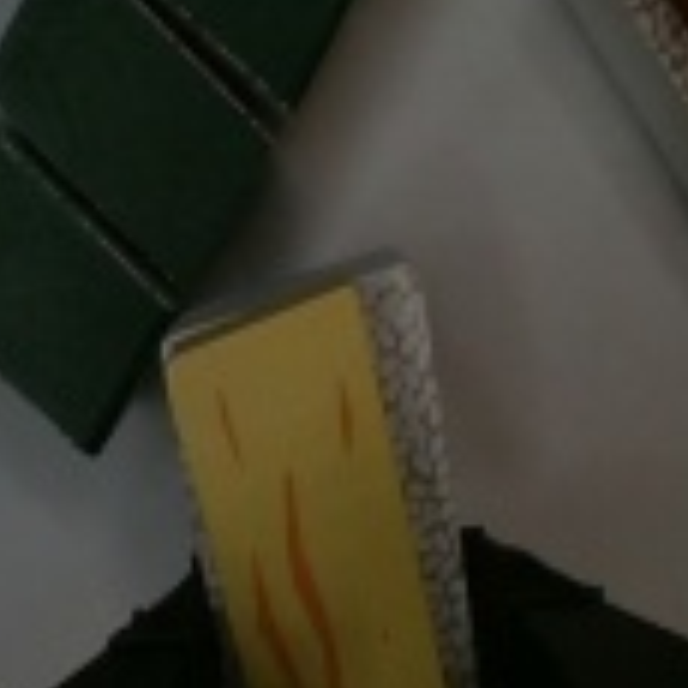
[request] Say whether point (x=643, y=535) is located less than 7 centimeters from the camera that shot this. (Y/N)
[reply] N.
[request] Say whether point (x=463, y=194) is located less than 20 centimeters from the camera that shot this. (Y/N)
[reply] Y.
[request] Say whether point (x=385, y=158) is located less than 32 centimeters from the camera that shot this. (Y/N)
[reply] Y.
